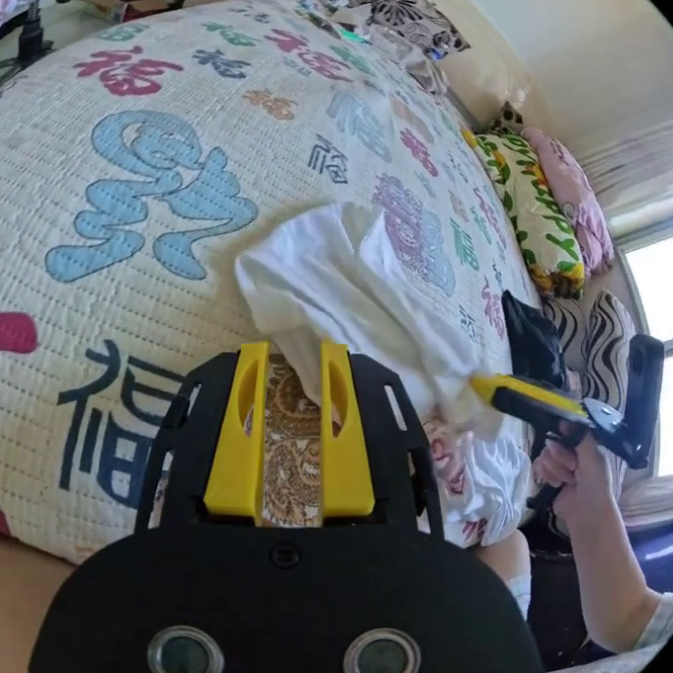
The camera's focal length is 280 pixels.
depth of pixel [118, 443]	118 millimeters
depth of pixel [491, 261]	636 millimeters
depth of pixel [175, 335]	157 millimeters
